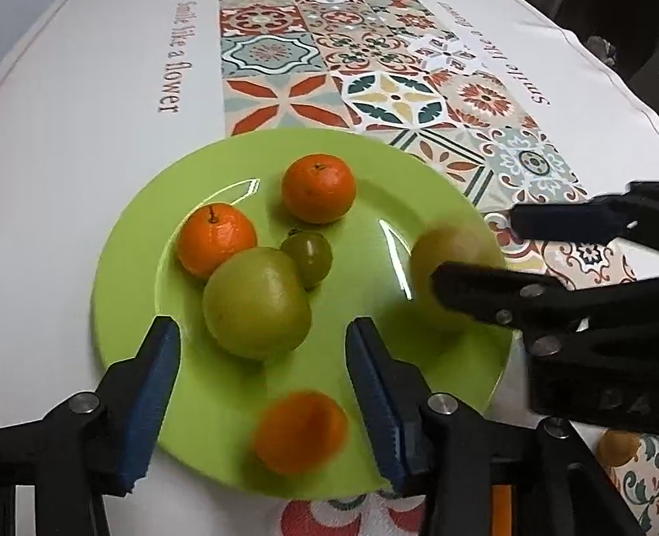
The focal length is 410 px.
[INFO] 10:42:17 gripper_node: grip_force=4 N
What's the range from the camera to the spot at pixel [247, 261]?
Around 16.4 cm.

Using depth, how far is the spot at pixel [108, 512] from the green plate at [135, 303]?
roughly 10.6 cm

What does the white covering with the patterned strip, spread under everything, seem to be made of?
Fabric

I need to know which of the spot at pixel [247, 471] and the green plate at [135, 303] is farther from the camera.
Looks like the green plate at [135, 303].

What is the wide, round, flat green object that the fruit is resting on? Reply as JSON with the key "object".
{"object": "plate"}

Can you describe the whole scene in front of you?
Several orange and green fruits sit on a round green plate, which rests on a white cloth with a colourful tile-patterned strip and some printed lettering. Black gripper fingers reach in from the bottom and the right, with one set at the fruit on the plate's right side.

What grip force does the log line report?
4 N

